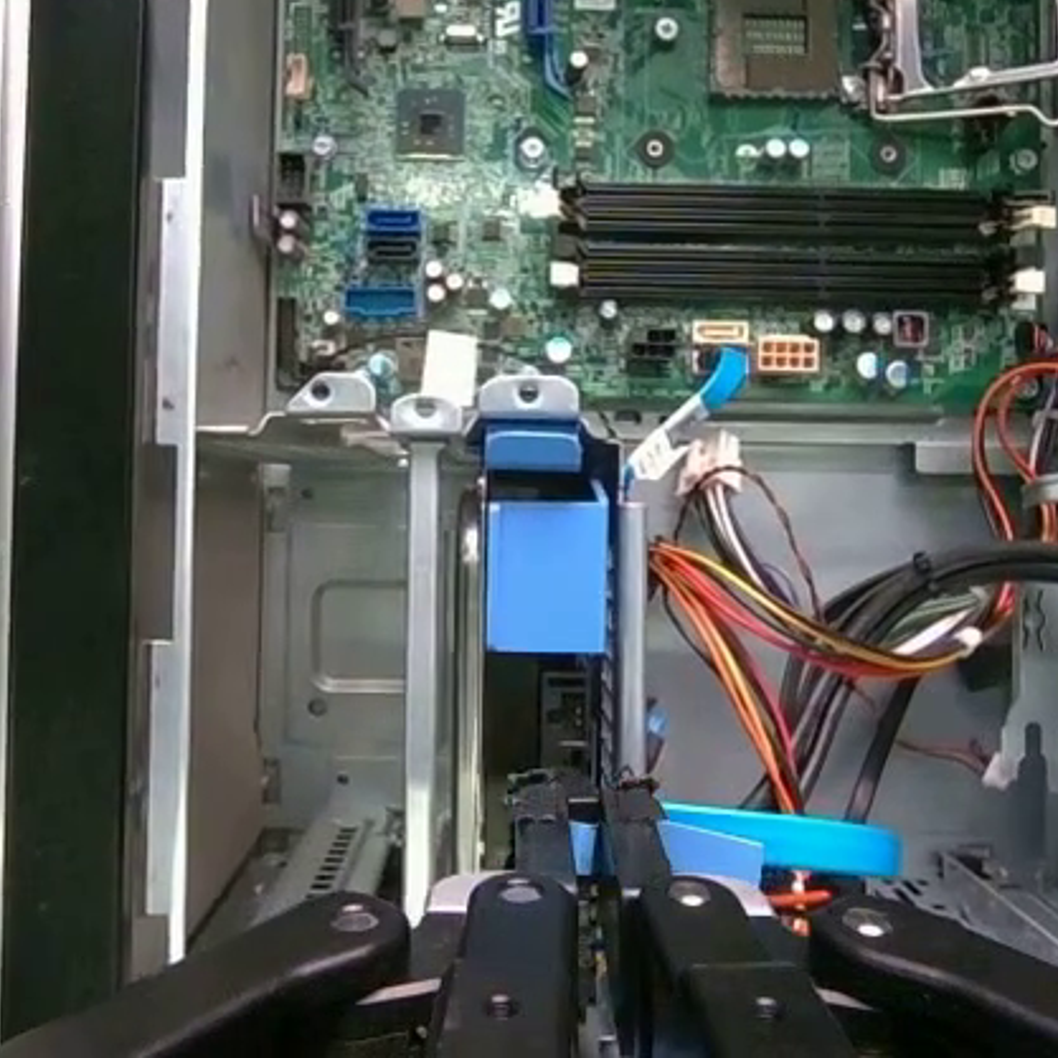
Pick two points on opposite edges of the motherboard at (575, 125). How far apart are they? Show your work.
Actual size ~ 24.2 cm
Opposite edges: (282, 125), (1041, 125)
Size in pixels = 1041 - 282 = 759 px
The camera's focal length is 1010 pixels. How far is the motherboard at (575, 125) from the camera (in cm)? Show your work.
Distance = focal length * actual size / size in pixels = 1010 * 24.2 / 759 = 32.2 cm
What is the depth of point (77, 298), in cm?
15.9
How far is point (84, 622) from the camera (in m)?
0.158
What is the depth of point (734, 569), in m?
0.299
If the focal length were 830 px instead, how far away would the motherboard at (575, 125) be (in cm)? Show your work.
Distance = focal length * actual size / size in pixels = 830 * 24.2 / 759 = 26.5 cm
